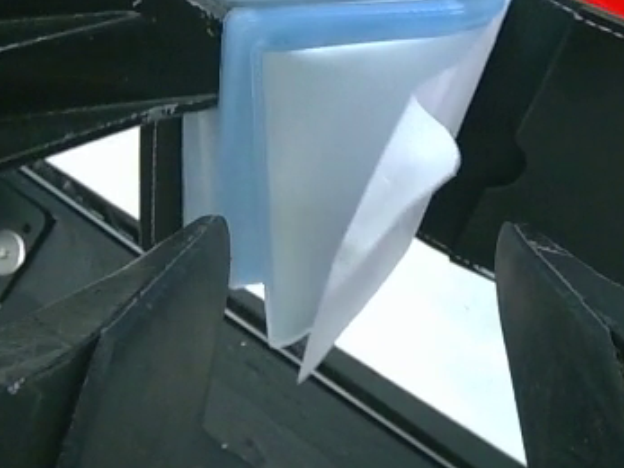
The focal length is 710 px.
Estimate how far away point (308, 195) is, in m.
0.167
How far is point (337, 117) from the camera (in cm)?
15.7
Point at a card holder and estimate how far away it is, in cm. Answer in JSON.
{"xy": [355, 53], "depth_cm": 14.9}
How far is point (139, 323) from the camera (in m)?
0.093
